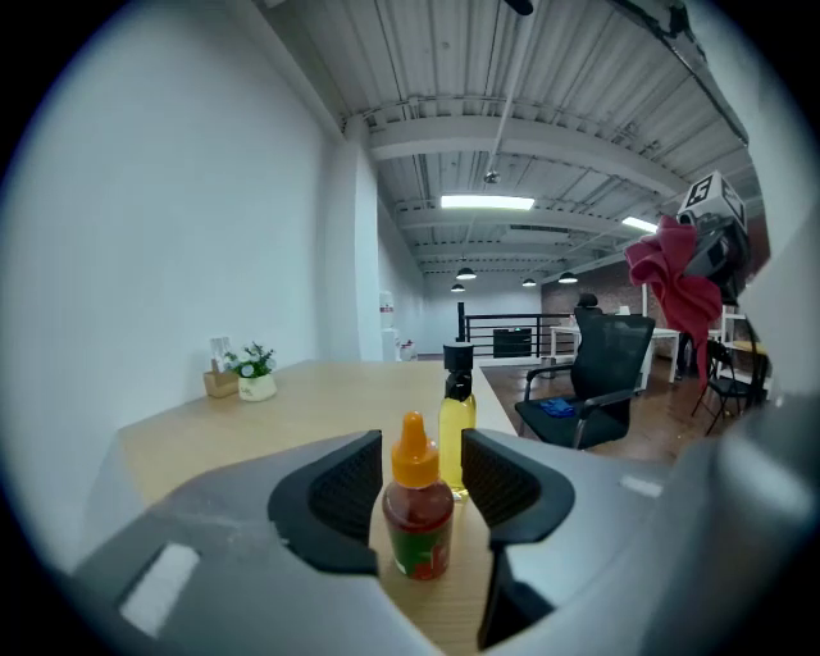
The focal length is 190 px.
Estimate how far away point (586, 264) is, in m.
4.036
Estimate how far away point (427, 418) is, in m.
0.437
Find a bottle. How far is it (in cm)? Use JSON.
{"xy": [456, 415], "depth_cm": 20.2}
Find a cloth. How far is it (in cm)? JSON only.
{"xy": [556, 406], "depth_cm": 89.6}
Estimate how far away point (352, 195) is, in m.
1.290
